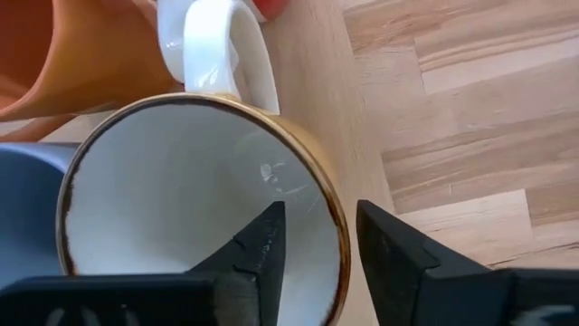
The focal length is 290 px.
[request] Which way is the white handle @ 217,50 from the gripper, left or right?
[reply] Looks like left.
